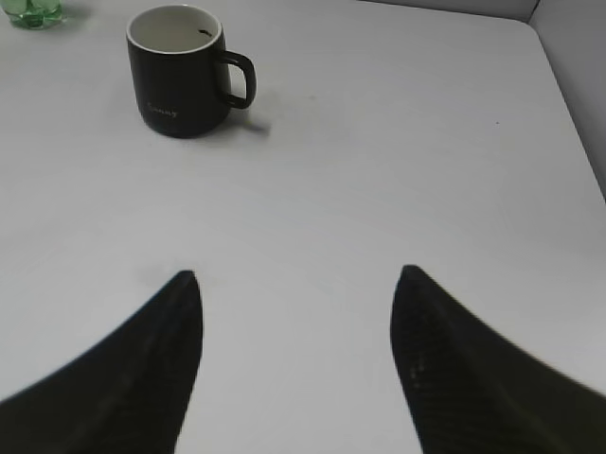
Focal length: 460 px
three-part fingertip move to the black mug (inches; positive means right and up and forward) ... -3.6, 1.2, 11.6
